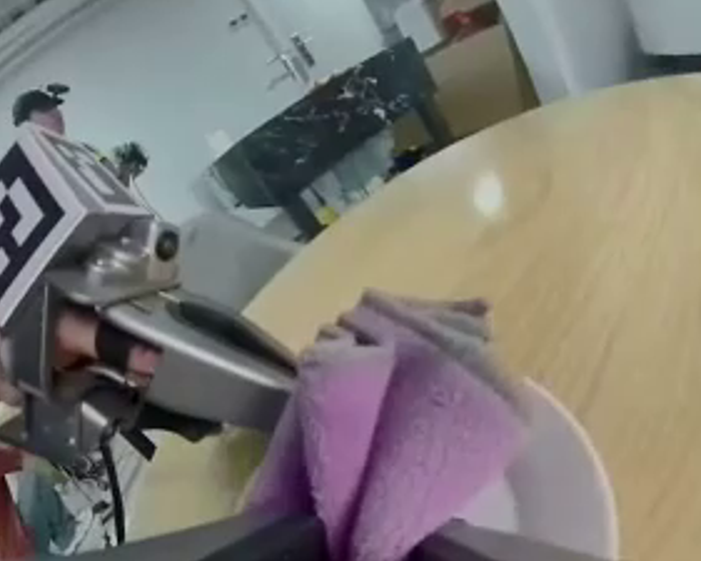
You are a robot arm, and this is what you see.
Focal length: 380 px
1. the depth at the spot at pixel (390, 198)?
Roughly 15.8 inches.
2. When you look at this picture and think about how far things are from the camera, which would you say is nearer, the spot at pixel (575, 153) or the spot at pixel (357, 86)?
The spot at pixel (575, 153).
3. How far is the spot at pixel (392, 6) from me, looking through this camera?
Roughly 76.0 inches.
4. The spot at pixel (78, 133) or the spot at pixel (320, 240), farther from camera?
The spot at pixel (78, 133).
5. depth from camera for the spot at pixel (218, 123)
Roughly 125.8 inches.
